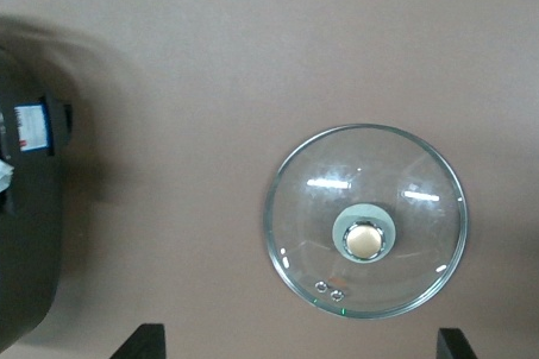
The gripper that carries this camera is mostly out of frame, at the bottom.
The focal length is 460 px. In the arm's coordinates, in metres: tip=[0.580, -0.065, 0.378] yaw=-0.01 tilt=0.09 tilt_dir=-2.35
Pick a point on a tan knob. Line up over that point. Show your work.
Tan knob: pixel (363, 238)
Where the gripper would land: (342, 182)
Offset right in the picture ≈ 0.023 m
Offset up in the picture ≈ -0.050 m
Picture right, in the arm's axes = (cos(yaw), sin(yaw)) = (cos(-0.01), sin(-0.01)) = (1.000, -0.010)
Picture up, in the arm's axes = (-sin(yaw), cos(yaw)) = (0.010, 1.000)
Move = offset right * picture right + offset up * picture up = 0.023 * (1.000, -0.010) + (-0.050) * (0.010, 1.000) = (0.022, -0.050) m
New position = tip + move = (0.580, -0.065) + (0.022, -0.050) = (0.602, -0.115) m
Length of the move = sqrt(0.022^2 + (-0.050)^2) = 0.055 m
Lined up to begin with (within 0.02 m)? 0.055 >= 0.02, so no
